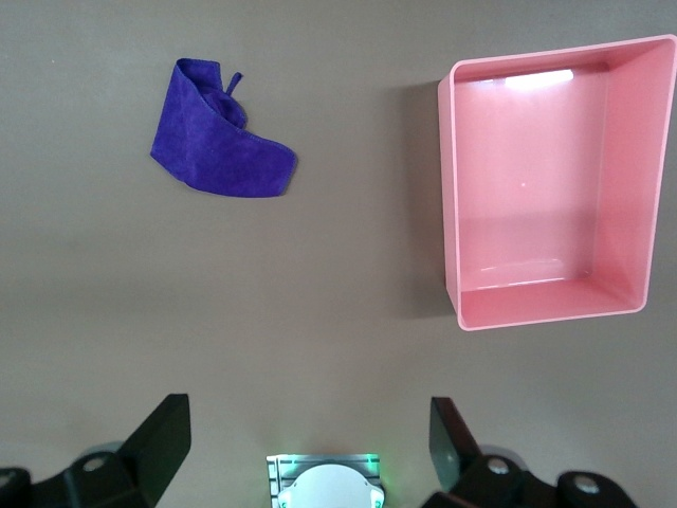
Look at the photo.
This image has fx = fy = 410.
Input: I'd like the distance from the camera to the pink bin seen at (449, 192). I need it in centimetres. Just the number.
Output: 51.9
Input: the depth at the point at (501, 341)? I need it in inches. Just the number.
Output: 25.4
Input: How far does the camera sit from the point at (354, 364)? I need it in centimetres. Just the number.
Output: 65.9
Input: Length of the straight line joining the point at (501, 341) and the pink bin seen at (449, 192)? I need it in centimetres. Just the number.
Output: 27.7
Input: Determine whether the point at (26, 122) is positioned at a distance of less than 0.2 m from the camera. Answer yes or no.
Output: no
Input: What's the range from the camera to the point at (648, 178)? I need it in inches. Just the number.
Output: 19.2
